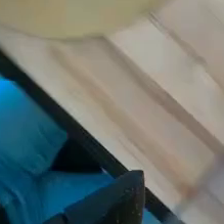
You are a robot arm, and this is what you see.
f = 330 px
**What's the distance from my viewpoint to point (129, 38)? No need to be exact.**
Point (129, 38) appears at a camera distance of 28 cm.

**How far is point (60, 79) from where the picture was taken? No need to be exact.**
In camera coordinates, point (60, 79) has a depth of 34 cm.

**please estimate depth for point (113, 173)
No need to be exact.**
The camera is separated from point (113, 173) by 35 cm.

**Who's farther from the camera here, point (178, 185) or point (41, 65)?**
Of point (178, 185) and point (41, 65), the one with the larger depth is point (41, 65).

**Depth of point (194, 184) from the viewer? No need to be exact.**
Looking through the camera, point (194, 184) is about 29 cm away.

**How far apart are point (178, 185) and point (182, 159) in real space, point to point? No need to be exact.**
The distance separating point (178, 185) and point (182, 159) is roughly 3 cm.

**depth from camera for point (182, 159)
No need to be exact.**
Point (182, 159) is at a depth of 29 cm.

